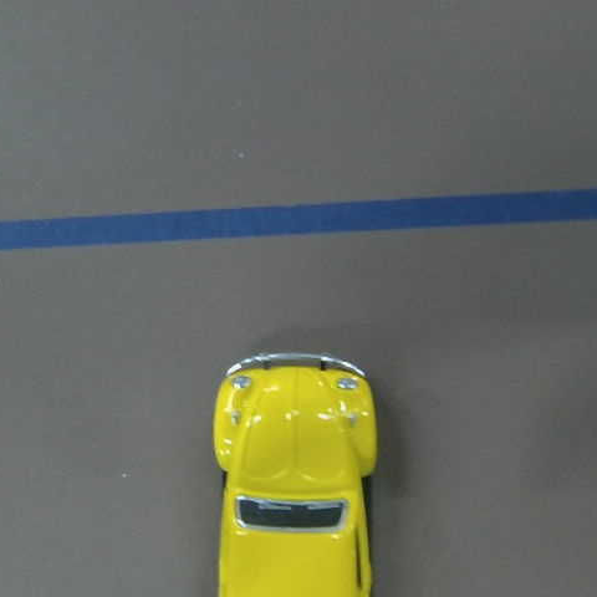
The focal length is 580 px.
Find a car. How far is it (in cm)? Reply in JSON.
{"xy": [294, 419], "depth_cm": 16.4}
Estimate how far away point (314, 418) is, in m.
0.164
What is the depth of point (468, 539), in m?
0.181
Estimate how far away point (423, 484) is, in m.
0.184
